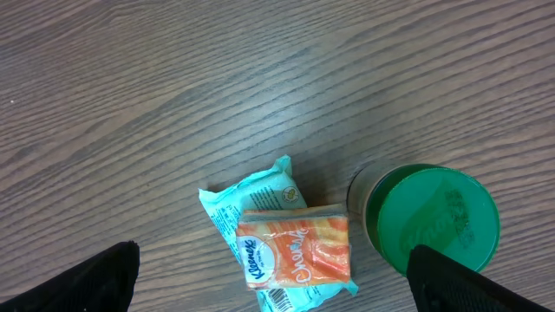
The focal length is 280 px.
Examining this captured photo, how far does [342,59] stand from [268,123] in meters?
0.082

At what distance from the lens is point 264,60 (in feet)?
0.778

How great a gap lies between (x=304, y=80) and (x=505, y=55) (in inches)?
6.38

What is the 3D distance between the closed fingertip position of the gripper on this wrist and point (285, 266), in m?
0.089

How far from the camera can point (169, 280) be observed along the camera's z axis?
9.73 inches

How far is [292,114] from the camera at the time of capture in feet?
0.777

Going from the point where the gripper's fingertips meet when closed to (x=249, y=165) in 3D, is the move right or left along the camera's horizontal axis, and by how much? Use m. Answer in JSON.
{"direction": "left", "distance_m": 0.022}

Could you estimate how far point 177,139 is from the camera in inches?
9.59

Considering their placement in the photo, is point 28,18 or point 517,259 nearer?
point 517,259

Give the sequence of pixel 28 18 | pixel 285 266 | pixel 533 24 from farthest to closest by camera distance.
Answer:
pixel 28 18 > pixel 533 24 > pixel 285 266

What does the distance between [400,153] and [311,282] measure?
12.8 cm

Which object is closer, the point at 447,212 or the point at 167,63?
the point at 447,212

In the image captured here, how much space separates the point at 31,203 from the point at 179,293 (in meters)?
0.158

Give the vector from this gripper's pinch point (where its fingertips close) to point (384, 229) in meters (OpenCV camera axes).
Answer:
(0.060, 0.006, 0.059)

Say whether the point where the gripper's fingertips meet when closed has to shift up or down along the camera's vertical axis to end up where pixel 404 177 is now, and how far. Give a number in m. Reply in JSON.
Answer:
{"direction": "up", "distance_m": 0.023}

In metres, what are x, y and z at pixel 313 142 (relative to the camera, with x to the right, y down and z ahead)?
(0.032, -0.010, 0.236)

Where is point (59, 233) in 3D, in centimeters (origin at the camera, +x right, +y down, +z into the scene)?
(-19.5, 7.1, 25.2)

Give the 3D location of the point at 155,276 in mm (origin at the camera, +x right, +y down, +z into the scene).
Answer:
(-106, 108, 248)

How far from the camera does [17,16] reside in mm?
250

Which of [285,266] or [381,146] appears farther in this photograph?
[381,146]

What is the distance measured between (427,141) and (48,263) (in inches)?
13.81

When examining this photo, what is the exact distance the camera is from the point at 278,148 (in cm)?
23.8

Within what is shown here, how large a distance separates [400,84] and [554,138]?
130 mm

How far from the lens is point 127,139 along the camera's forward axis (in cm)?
24.6

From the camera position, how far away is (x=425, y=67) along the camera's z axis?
0.229 m

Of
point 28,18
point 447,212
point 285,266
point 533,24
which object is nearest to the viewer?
point 447,212

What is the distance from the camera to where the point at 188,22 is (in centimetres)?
24.0
